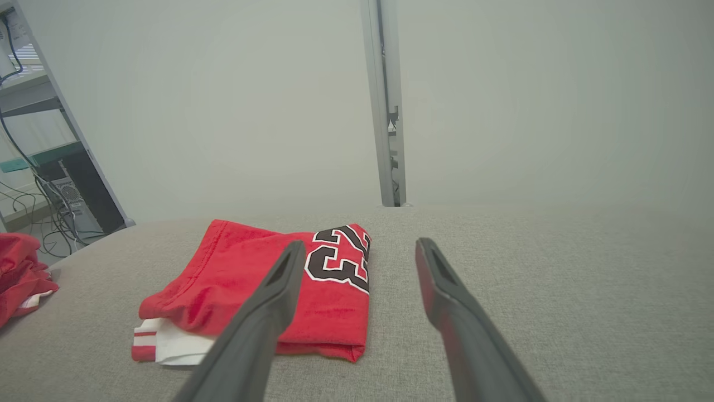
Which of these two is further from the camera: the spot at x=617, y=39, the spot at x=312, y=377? spot at x=617, y=39
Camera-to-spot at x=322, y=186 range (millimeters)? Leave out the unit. 782
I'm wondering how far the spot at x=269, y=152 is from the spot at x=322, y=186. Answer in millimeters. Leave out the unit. 172
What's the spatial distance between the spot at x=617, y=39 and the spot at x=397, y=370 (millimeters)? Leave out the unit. 732
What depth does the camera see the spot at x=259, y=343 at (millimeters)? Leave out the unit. 67
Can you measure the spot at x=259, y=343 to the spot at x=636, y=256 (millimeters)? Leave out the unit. 384
